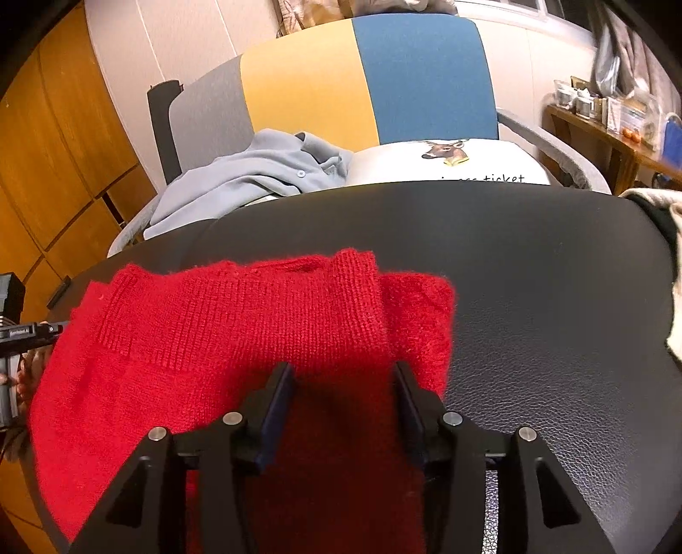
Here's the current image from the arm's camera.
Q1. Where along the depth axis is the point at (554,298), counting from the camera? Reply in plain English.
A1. From the look of it, the point at (554,298) is 0.148 m from the camera.

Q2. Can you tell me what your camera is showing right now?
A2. My gripper's two black fingers are over a red knitted garment on a black leather-like surface, with a chair with a grey, yellow and blue back behind it, holding a grey-blue garment and a white printed item, and wooden panels to the left.

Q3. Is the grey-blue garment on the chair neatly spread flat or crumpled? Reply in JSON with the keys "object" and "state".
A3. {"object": "grey-blue garment", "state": "crumpled"}

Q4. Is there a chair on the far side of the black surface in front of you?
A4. Yes, a chair stands just beyond the black surface.

